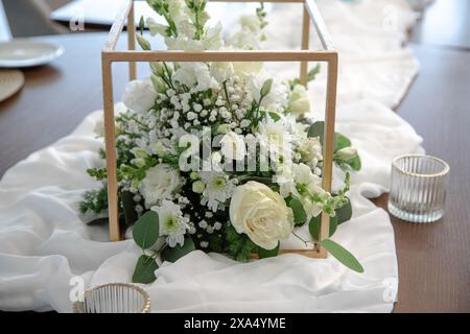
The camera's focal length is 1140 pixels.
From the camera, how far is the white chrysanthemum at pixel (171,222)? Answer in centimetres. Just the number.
122.4
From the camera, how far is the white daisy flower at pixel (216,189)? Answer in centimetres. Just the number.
122.5
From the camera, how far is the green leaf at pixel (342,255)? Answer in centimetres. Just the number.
123.6
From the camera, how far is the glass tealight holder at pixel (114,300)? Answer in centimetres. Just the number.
112.4
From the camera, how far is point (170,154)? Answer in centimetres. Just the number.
125.9
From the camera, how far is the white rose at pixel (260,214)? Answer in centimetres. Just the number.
119.9
